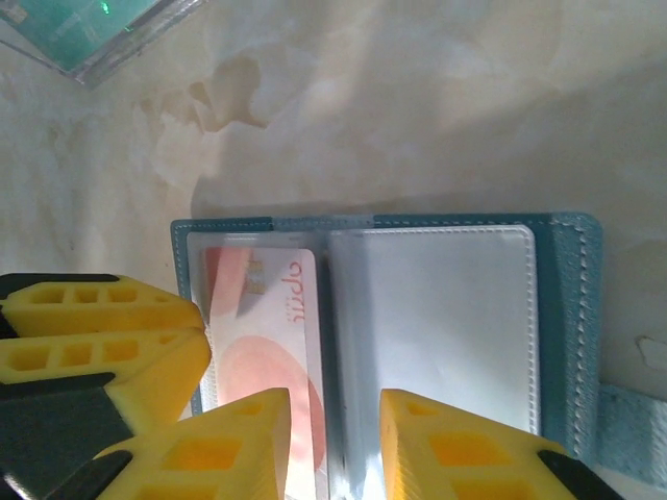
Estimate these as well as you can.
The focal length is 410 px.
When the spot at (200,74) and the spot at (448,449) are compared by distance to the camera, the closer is the spot at (448,449).
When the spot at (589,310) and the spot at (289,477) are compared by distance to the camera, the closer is the spot at (589,310).
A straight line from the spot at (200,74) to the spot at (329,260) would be 10cm long.
